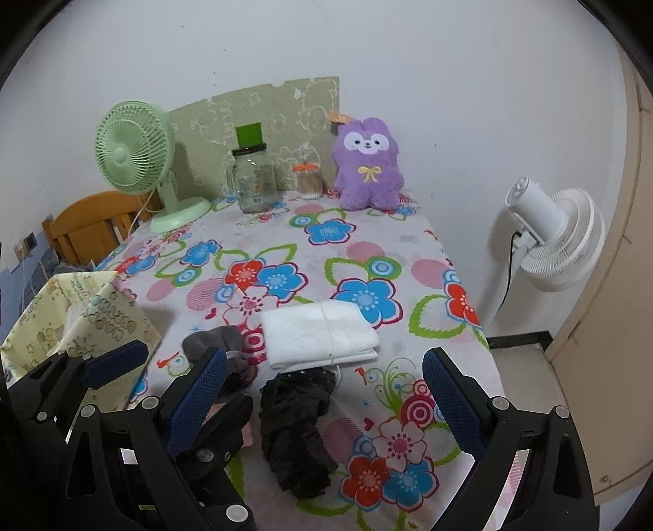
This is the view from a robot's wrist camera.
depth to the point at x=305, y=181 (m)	0.515
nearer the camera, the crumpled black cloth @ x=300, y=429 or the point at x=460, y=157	crumpled black cloth @ x=300, y=429
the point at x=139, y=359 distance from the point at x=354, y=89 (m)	0.609
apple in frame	no
